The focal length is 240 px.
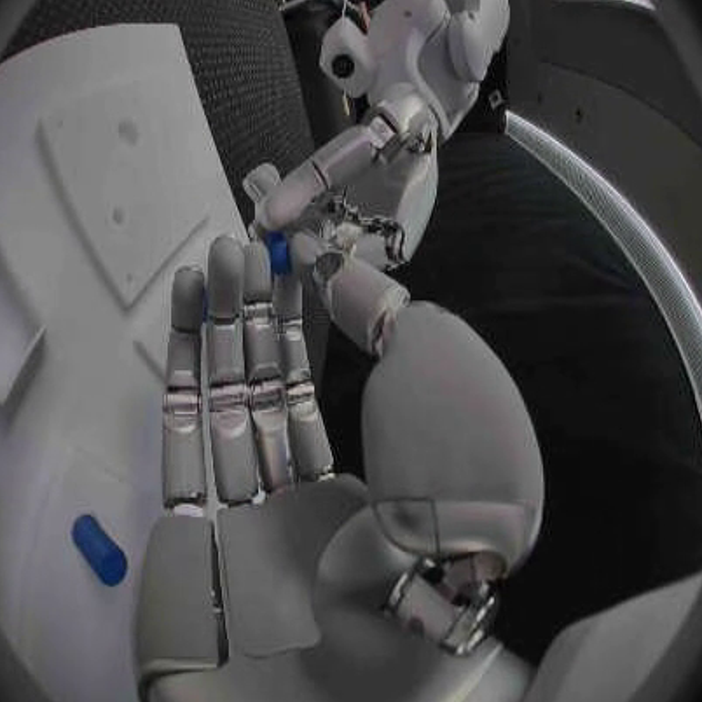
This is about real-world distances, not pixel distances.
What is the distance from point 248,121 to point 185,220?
0.580 ft

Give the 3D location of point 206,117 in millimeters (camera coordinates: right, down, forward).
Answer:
(-143, -188, 159)

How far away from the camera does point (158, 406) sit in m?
0.127

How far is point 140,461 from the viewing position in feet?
0.350

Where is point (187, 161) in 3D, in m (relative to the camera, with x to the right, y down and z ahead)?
(-0.139, -0.130, 0.142)

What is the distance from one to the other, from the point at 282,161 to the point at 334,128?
0.985 metres

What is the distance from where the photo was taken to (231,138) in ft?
0.657

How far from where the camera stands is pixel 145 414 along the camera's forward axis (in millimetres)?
115

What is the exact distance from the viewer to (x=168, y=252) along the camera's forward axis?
0.134 metres

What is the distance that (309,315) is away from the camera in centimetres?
44.7

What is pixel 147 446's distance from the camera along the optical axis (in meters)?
0.114

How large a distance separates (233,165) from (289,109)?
0.805 ft

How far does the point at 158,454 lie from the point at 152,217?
13.6cm

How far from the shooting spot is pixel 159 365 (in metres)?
0.130

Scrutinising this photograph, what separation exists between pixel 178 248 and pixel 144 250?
0.034m

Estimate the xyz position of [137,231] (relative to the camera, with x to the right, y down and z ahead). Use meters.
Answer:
(-0.141, -0.063, 0.105)

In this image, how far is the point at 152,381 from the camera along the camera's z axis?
0.403 feet

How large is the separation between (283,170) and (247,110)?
11.5 centimetres
